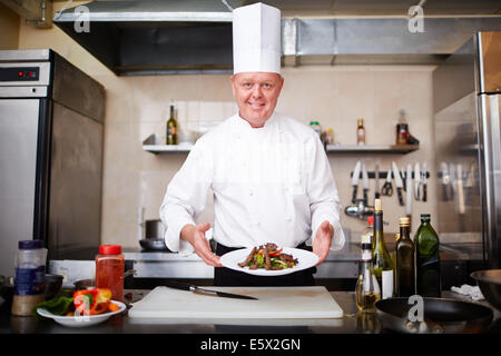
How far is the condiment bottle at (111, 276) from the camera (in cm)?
123.0
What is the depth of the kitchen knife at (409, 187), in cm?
305.5
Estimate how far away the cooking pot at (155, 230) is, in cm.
301.6
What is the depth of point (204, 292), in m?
1.360
